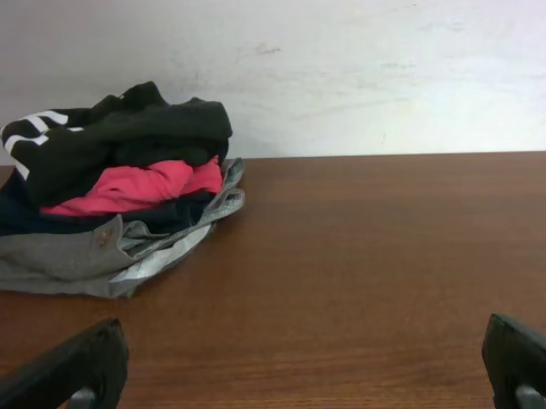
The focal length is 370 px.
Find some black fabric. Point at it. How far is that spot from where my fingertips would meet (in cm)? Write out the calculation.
Where the fingertips would meet: at (304, 336), depth ≈ 9.5 cm
Black fabric: at (137, 131), depth ≈ 37.2 cm
Forward = object depth - fingertip depth = 37.2 - 9.5 = 27.7 cm
Right of the fingertips ≈ -17.2 cm
Down from the fingertips ≈ -10.9 cm
Total distance = sqrt(forward^2 + right^2 + down^2) = sqrt(27.7^2 + (-17.2)^2 + (-10.9)^2) = 34.4 cm
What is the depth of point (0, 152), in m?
0.613
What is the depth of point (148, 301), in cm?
34.0
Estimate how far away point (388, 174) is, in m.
0.560
